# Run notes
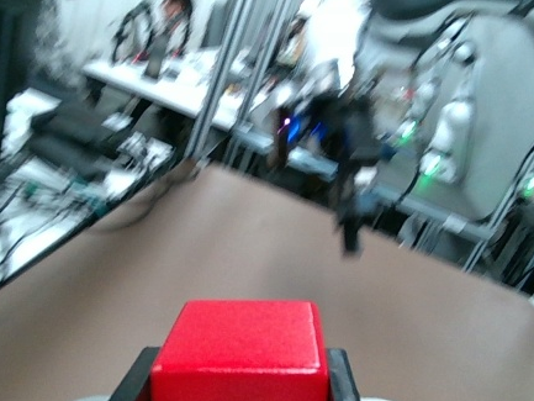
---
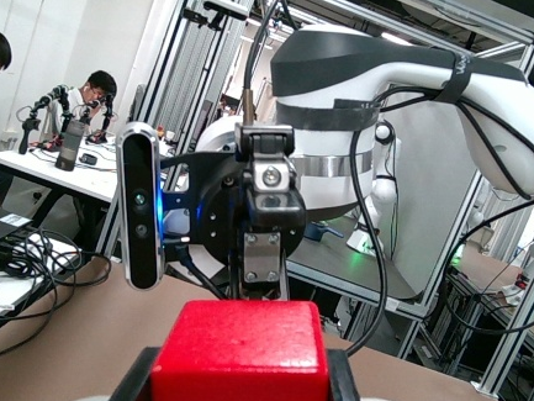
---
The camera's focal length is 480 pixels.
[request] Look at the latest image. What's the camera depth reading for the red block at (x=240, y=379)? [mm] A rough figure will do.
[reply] 132 mm
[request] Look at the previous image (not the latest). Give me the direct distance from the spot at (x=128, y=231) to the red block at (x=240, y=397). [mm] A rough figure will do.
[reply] 858 mm
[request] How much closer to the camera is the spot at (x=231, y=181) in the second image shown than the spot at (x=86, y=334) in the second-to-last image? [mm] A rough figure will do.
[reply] 348 mm
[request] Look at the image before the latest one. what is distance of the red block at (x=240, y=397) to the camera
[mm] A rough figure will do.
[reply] 132 mm
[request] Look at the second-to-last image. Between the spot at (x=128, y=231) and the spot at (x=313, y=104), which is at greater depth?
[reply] the spot at (x=128, y=231)
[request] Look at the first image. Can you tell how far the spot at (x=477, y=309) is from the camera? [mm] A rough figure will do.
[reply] 1216 mm
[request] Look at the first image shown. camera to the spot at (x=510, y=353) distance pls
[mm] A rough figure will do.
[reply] 1068 mm
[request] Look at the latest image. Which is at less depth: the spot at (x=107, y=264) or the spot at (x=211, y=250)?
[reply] the spot at (x=211, y=250)
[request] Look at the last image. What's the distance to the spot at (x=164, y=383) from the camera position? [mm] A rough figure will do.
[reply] 132 mm
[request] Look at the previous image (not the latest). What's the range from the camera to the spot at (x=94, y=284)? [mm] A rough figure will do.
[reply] 764 mm
